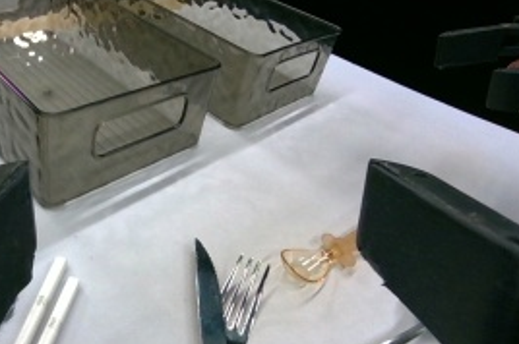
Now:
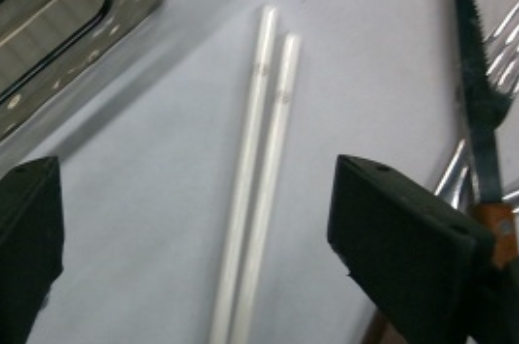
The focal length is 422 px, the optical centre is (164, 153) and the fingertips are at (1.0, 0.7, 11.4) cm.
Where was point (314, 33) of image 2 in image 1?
[93, 279]
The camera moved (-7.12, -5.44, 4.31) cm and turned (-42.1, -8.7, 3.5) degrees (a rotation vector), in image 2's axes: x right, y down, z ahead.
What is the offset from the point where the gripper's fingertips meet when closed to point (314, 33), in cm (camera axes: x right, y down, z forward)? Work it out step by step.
Match in image 1: (93, 279)
Lens distortion: small
Corrected for the turn = (93, 279) rotated by (42.1, 8.7, -3.5) degrees = (156, -46)
Shift in x = 156 − 314 = -158 px
Pixels from centre = 156 − 164 = -8 px
Depth = (focal length × move right − pixels from centre × move ahead) ÷ shift = (422 × (-7.12) − (-8) × 4.31) ÷ (-158) = (-3004.64 − (-34.48)) ÷ (-158) = -2970.16 ÷ (-158) = 18.8 cm
Right of the camera = (x − centre x) × depth ÷ focal length = (314 − 164) × 18.8 ÷ 422 = 6.7 cm
Down from the camera = (y − centre y) × depth ÷ focal length = (33 − 153) × 18.8 ÷ 422 = -5.3 cm
Offset = (right, down, depth) − fingertips = (6.7, -5.3, 18.8) − (1.0, 0.7, 11.4) = (5.7, -6.0, 7.4) cm
Between the fingers? no
